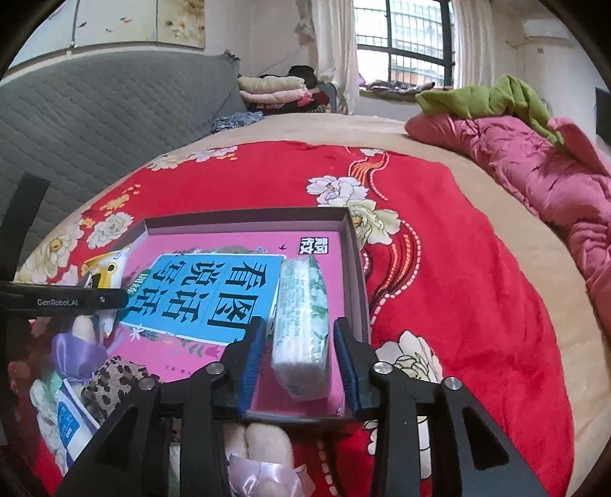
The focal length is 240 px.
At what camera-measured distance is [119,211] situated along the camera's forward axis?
0.368 meters

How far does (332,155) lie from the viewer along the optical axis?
0.493 m

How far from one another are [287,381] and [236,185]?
382mm

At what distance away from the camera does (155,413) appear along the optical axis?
52 mm

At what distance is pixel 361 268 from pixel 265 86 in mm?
1857

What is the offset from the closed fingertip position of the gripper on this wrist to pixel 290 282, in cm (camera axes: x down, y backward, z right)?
(-2.5, -0.6, -0.7)

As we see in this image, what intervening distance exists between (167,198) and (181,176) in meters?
0.110

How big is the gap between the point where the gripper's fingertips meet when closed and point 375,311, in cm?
7.5

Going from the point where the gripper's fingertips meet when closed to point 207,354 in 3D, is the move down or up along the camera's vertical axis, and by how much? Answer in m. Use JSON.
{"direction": "down", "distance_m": 0.033}

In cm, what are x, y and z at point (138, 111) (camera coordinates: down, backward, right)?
(-60.1, -62.4, -65.0)

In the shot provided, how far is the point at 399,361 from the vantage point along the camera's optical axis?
0.448 feet

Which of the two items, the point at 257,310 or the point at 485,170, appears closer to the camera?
the point at 257,310

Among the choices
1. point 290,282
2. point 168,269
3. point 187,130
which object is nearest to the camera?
point 290,282

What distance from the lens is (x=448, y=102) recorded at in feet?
1.995

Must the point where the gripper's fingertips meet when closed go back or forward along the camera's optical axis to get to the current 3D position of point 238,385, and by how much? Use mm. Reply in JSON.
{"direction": "back", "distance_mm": 57}

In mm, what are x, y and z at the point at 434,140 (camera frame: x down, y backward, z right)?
(-482, -736, 527)

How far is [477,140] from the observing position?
0.577 meters

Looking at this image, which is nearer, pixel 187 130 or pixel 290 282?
pixel 290 282

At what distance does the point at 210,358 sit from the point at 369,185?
0.355 m

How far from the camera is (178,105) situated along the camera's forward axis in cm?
84.7

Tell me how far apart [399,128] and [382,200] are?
99.8 centimetres

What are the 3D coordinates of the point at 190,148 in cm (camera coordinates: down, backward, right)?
(-45.1, -78.5, -44.2)

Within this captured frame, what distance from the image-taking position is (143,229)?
0.990 ft

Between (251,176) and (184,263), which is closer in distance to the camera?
(184,263)

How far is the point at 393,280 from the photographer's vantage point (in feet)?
0.697

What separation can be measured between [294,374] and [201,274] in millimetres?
170

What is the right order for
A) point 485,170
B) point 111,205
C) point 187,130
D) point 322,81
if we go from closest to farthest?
point 111,205, point 485,170, point 187,130, point 322,81
